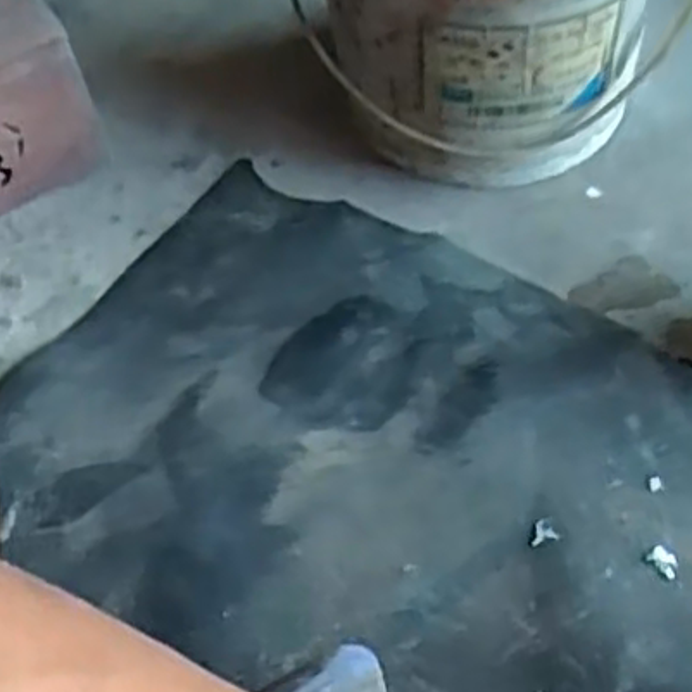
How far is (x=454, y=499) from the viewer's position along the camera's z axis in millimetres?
459

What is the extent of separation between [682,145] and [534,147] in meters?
0.10

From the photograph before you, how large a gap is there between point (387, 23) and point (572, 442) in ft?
0.70

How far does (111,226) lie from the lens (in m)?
0.58

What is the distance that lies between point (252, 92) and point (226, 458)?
0.26m

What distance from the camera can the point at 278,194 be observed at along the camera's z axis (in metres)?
0.59

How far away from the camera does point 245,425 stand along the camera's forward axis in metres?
0.49

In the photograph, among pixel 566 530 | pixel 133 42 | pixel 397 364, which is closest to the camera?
pixel 566 530

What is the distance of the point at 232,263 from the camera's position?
1.825ft

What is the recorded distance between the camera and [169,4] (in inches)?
27.76

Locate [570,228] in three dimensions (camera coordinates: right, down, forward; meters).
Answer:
(0.120, -0.063, 0.565)

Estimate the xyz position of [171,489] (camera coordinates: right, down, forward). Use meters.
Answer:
(-0.075, 0.061, 0.472)

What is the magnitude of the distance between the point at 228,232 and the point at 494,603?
24.5 centimetres

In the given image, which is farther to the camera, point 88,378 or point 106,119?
point 106,119

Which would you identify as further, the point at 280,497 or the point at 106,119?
the point at 106,119

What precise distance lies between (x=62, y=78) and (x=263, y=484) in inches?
9.60

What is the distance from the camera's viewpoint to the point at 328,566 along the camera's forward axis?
443 millimetres

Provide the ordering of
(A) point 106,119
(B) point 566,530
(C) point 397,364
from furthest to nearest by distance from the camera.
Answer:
(A) point 106,119, (C) point 397,364, (B) point 566,530

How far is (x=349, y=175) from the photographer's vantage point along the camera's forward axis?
0.59 meters

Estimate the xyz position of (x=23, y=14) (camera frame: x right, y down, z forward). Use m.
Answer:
(-0.161, -0.166, 0.538)

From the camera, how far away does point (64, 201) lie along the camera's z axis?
59.3cm

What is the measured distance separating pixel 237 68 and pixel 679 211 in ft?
0.92

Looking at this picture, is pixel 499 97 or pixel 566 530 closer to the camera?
pixel 566 530
